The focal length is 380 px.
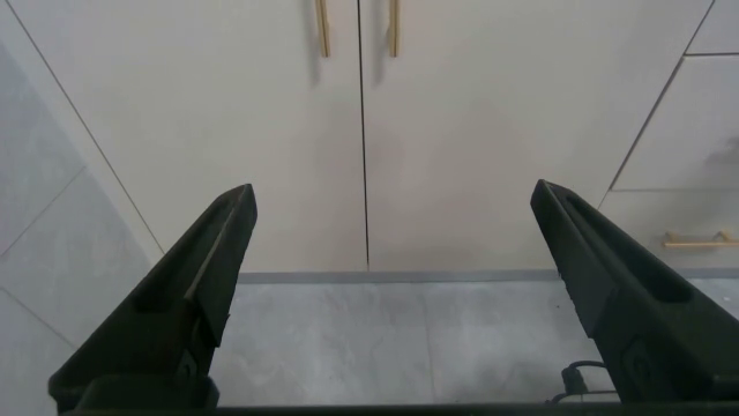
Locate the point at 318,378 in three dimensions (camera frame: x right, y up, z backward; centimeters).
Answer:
(-9.4, -30.9, -71.0)

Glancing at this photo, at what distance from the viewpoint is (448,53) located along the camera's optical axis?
455 millimetres

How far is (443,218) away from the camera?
652 mm

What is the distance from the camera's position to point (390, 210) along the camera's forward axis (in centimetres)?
63.5

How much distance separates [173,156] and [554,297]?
0.793 m

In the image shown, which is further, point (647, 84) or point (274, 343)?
point (274, 343)

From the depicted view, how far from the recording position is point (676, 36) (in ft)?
1.471

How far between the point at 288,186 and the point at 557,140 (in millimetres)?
407

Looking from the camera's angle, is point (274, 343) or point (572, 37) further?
point (274, 343)

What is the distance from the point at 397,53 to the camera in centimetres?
44.7

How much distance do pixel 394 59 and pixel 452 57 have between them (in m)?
0.070

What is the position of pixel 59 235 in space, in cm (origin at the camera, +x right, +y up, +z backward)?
(-43.4, -3.0, -52.8)

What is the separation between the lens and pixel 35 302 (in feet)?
1.619

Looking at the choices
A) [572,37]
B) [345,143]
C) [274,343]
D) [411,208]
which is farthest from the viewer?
[274,343]

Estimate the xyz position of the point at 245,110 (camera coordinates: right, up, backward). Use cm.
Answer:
(-16.3, 13.7, -50.1)

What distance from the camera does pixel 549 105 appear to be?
0.507m

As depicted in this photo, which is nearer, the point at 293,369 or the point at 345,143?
the point at 345,143

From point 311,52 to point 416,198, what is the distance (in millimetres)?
277

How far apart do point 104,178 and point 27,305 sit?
0.198m

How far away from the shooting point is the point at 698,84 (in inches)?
19.35

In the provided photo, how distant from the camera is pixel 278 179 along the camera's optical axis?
0.583m

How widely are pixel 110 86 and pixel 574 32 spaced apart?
571mm

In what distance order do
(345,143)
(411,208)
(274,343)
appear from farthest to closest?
(274,343)
(411,208)
(345,143)
